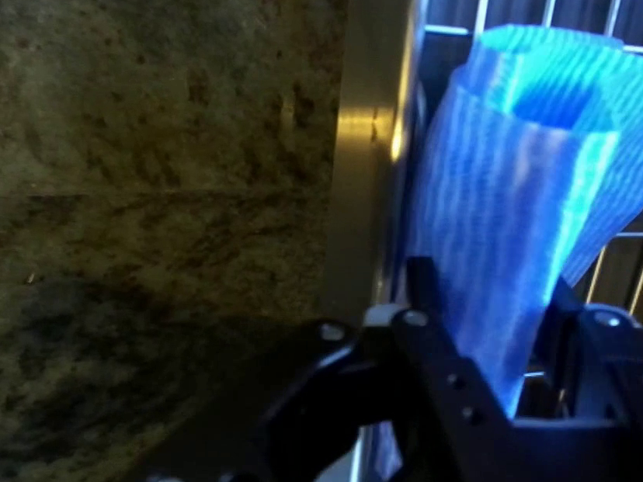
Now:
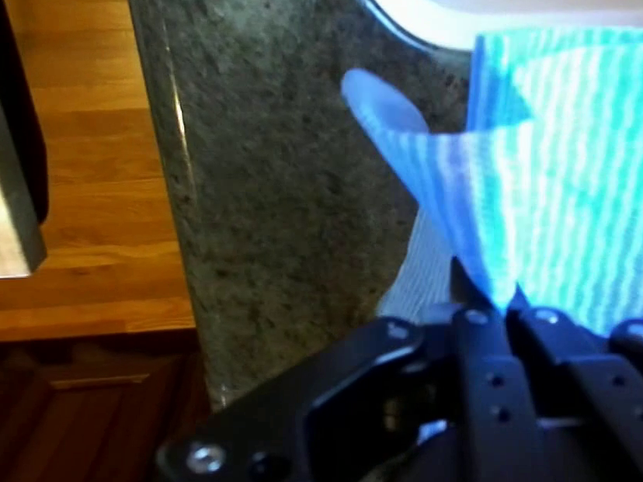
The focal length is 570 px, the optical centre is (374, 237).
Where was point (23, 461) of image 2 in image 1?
out of view
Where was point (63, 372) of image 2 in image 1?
out of view
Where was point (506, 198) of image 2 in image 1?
moved
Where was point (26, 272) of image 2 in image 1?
out of view
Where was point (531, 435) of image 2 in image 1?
on the gripper
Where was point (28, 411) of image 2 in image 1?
out of view
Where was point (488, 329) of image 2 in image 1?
on the gripper
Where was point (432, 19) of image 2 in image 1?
out of view
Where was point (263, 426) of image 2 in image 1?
on the gripper
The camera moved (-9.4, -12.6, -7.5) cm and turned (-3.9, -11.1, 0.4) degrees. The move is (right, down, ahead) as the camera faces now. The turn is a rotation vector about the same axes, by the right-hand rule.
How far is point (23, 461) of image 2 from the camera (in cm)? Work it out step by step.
Same point in image 1: out of view, so can't triangulate
Depth by eye ~ 109.3 cm
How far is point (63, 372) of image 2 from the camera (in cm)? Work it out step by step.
Same point in image 1: out of view, so can't triangulate
Depth by eye ~ 131.7 cm
